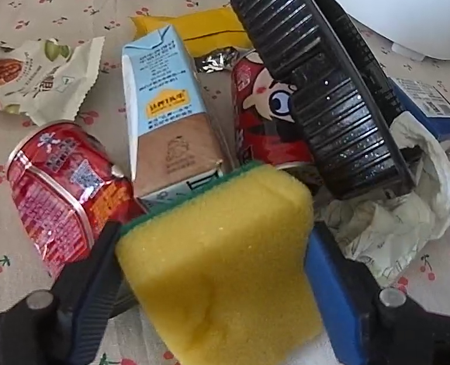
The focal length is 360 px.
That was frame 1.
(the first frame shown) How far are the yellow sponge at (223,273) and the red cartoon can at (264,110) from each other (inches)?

3.6

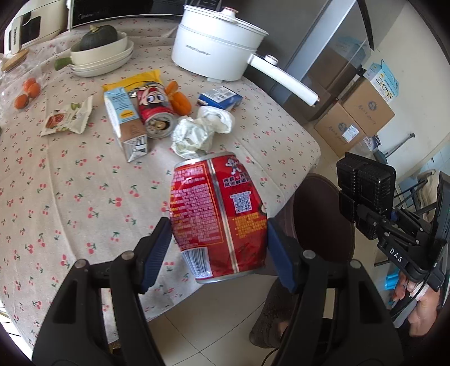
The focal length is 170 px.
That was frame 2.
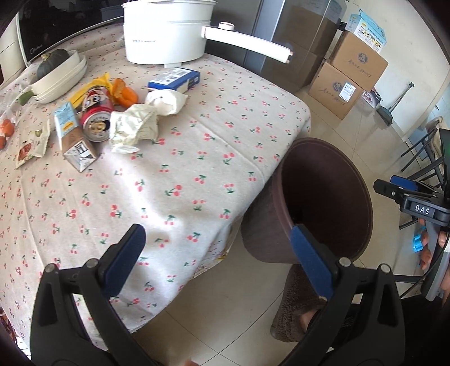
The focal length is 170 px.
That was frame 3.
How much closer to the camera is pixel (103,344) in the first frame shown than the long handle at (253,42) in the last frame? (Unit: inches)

5.6

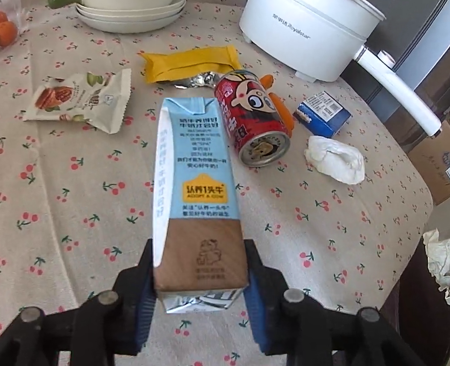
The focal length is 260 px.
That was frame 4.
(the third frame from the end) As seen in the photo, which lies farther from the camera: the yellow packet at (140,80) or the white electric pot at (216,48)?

white electric pot

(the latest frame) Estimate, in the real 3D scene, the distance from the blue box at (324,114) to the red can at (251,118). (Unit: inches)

6.0

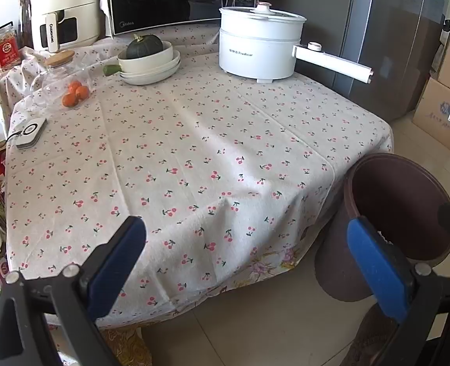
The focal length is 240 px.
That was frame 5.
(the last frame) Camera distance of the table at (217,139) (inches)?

15.8

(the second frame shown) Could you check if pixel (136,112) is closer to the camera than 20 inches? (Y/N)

Y

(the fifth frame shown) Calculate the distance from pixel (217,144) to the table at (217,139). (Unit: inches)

0.4

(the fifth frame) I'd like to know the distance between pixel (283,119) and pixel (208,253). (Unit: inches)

11.7

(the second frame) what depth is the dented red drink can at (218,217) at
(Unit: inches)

4.0

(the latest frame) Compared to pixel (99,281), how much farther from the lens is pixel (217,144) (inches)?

12.8

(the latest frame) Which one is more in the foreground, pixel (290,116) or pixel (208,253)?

pixel (208,253)

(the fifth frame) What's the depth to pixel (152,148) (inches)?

15.7

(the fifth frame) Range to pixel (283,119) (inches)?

17.8

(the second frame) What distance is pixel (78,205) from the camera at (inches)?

6.5

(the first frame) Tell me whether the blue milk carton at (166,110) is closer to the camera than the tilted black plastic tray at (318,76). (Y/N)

N

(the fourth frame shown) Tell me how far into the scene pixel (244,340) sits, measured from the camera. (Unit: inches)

6.8

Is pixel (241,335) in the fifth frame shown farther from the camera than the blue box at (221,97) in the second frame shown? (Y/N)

Y

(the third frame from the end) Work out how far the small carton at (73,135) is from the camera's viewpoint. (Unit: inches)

6.1

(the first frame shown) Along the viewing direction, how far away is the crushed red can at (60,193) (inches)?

5.4

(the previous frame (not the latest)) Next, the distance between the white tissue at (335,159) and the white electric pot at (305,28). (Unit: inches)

8.4

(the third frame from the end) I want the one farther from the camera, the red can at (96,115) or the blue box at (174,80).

blue box

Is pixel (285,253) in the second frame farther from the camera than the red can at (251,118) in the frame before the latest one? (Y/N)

N

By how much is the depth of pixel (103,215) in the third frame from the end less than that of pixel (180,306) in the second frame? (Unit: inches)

8.6

